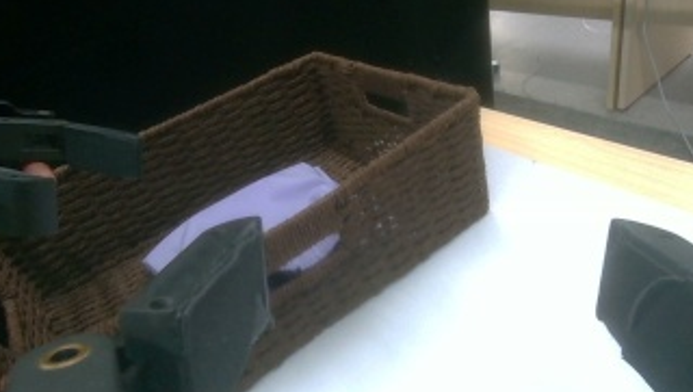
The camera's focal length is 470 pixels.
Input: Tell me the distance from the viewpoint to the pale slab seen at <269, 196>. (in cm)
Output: 52
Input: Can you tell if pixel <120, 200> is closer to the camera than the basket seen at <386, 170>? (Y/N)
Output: N
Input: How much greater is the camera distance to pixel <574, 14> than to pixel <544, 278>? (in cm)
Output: 128
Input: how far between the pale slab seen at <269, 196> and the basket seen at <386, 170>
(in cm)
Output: 21
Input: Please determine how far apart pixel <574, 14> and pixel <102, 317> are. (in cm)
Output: 176
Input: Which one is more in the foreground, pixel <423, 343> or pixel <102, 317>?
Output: pixel <423, 343>
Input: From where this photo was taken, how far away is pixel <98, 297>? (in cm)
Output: 48
